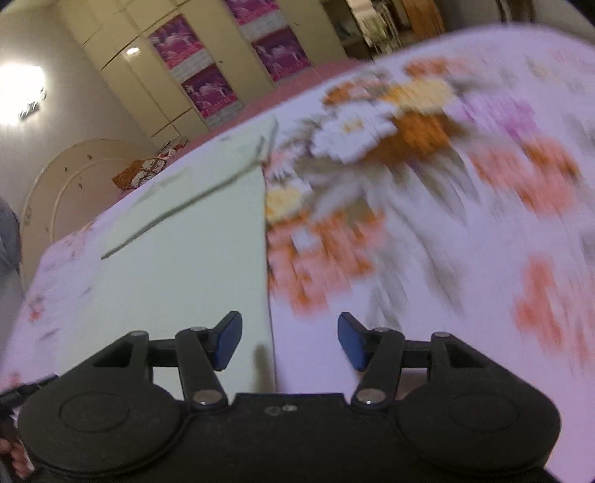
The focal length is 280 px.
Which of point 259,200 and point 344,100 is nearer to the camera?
point 259,200

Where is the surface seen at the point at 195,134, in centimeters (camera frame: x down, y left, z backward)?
(-117.8, 95.0, -241.2)

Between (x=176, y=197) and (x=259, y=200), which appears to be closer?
(x=259, y=200)

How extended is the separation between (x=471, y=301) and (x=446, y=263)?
0.035 metres

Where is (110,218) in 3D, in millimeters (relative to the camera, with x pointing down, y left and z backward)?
(-95, 471, -604)

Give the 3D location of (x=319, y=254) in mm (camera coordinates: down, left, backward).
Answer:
(-1, -23, -234)

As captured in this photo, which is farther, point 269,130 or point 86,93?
point 86,93

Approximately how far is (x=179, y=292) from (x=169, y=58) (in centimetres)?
256.4

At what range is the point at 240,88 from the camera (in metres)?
2.170

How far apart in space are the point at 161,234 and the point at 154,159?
1.914 meters

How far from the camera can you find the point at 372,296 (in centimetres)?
18.8

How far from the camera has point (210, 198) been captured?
15.24 inches

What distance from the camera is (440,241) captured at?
185 millimetres

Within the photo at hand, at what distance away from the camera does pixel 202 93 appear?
213.8 cm

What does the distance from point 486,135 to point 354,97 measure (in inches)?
9.40

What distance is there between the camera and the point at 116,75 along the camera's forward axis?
1807mm

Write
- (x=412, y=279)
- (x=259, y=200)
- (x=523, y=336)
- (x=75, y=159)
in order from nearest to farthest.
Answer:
(x=523, y=336) → (x=412, y=279) → (x=259, y=200) → (x=75, y=159)

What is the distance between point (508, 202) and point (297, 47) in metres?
2.525

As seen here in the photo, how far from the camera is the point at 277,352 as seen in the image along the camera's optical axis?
0.192m

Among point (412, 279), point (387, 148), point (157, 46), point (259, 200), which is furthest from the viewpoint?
point (157, 46)

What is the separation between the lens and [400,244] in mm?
201

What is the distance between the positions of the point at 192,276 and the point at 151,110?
2.647 meters

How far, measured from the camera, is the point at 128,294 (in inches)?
13.32
